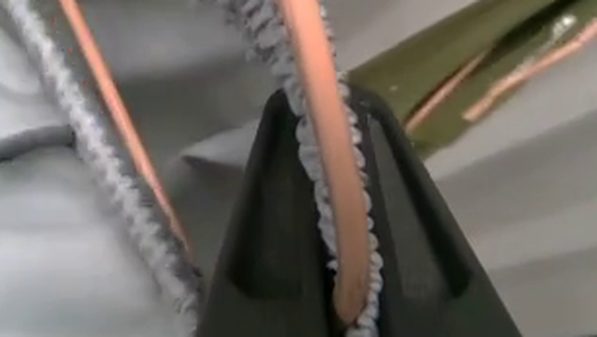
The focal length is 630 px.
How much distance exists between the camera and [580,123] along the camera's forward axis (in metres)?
0.974

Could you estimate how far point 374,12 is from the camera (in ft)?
3.967

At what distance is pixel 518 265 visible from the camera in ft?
3.664

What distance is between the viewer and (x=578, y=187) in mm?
1003

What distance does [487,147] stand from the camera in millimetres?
1060

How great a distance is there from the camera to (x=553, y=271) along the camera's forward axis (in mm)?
1085

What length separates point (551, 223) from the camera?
1.049 metres

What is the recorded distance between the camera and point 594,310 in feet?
3.500

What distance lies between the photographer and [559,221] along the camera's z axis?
1.039 m
